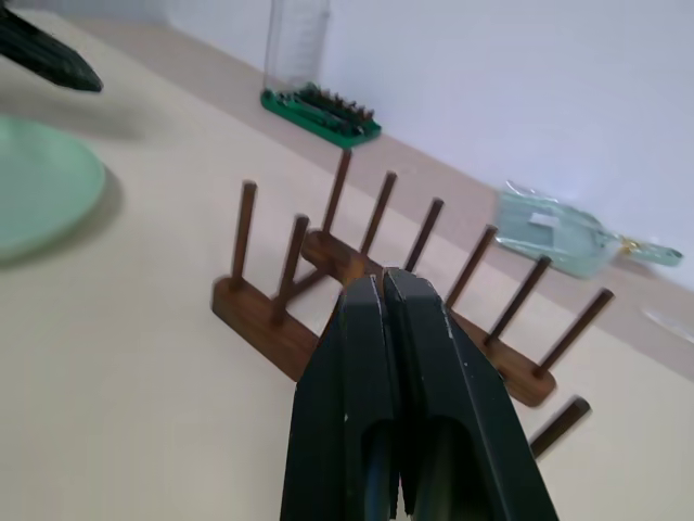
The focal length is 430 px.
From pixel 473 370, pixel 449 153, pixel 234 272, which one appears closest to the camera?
pixel 473 370

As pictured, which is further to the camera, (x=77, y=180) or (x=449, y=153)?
(x=449, y=153)

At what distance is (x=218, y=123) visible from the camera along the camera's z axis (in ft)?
1.688

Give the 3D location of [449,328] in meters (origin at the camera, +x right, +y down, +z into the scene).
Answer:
(0.018, 0.011, 0.071)

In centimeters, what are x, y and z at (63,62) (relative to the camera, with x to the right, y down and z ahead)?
(-22.7, -16.2, 34.7)

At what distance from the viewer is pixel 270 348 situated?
25.7cm

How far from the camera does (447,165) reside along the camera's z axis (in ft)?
2.039

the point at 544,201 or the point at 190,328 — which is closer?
the point at 190,328

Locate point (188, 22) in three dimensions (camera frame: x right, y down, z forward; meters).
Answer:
(-0.278, -0.436, 0.775)

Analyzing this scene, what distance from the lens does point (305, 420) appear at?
0.062 meters

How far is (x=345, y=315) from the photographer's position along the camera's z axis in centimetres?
7.6

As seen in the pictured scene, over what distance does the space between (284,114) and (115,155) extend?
25.9 cm

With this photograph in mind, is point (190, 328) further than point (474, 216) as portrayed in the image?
No

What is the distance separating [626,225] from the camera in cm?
53.1

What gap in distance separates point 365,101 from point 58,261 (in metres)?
0.504

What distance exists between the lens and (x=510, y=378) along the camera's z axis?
0.286 metres

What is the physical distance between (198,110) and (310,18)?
22.2 centimetres

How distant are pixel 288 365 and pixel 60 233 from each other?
7.19 inches

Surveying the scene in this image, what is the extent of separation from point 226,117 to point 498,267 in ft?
1.213

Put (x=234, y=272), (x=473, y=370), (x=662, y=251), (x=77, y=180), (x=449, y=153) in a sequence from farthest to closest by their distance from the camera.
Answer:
(x=449, y=153), (x=662, y=251), (x=77, y=180), (x=234, y=272), (x=473, y=370)

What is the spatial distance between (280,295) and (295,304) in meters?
0.057

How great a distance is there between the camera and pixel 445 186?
1.839 feet

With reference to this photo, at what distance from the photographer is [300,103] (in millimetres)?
595
